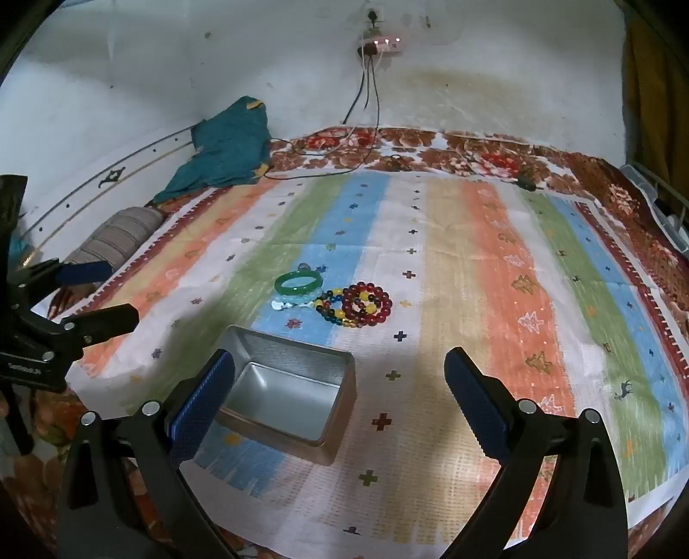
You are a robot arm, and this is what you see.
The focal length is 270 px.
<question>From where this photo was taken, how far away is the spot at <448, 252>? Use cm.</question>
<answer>42.5 cm</answer>
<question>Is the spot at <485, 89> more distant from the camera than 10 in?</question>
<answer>yes</answer>
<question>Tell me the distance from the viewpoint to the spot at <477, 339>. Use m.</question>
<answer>0.296 m</answer>
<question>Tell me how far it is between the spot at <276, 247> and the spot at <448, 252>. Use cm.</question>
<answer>31.6 cm</answer>
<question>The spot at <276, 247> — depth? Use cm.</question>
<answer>49.6 cm</answer>
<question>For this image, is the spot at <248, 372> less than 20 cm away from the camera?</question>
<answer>no</answer>
